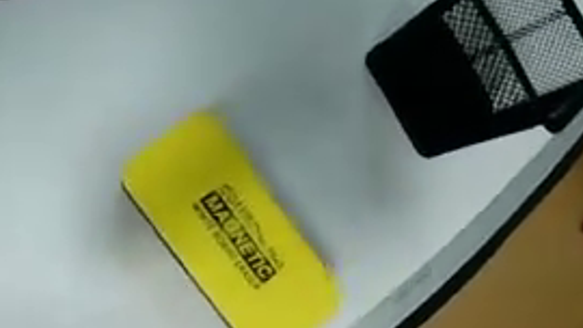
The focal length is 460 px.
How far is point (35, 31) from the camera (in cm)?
20.9
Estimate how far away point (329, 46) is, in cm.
24.2
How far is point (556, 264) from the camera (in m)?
1.240
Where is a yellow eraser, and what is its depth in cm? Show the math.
Position in the image: (195, 188)
Opposite edges: (188, 271), (276, 205)
Size in the image = √((276 - 188)² + (271 - 205)²) = 110 px
Actual size ≈ 4.7 cm
Depth = focal length × actual size / size in the image = 460 × 4.7 / 110 = 19.7 cm
